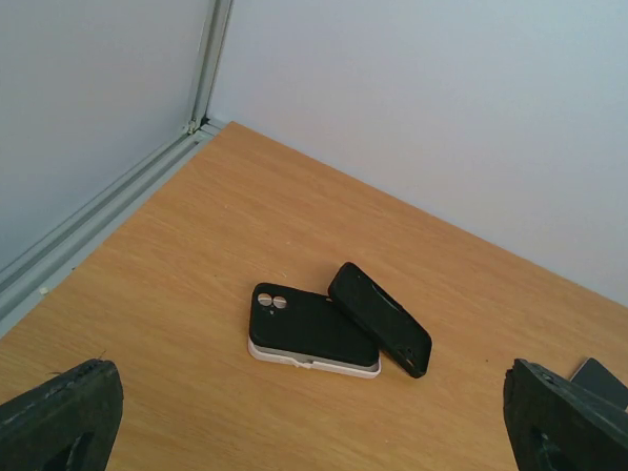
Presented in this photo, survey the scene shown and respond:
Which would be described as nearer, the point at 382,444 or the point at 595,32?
the point at 382,444

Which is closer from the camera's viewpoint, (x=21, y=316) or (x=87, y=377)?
(x=87, y=377)

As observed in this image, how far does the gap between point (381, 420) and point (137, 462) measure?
0.234m

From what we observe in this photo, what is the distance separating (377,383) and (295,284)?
0.498 ft

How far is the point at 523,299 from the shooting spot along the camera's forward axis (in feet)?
2.234

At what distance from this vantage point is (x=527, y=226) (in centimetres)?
74.7

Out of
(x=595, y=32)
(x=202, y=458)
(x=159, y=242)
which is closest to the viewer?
(x=202, y=458)

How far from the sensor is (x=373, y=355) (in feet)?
1.514

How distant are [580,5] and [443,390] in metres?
0.523

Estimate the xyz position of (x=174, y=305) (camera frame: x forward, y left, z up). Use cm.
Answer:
(43.1, 14.7, -7.4)

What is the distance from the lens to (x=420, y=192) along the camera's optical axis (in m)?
0.759

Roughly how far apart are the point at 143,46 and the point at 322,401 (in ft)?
1.494

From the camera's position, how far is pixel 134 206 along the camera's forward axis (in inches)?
20.82

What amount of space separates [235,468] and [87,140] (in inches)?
14.97

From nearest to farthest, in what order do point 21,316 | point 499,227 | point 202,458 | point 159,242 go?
point 202,458 < point 21,316 < point 159,242 < point 499,227

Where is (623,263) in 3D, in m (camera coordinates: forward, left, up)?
(0.744, -0.561, -0.050)

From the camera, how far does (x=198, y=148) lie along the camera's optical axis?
2.248 ft

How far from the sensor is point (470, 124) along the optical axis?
663 millimetres

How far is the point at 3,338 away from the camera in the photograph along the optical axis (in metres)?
0.346

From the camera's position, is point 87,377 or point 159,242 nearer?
point 87,377

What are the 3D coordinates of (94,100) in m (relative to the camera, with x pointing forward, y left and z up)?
(0.446, 0.241, 0.148)

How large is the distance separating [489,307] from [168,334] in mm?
471

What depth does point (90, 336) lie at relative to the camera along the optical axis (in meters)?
0.375
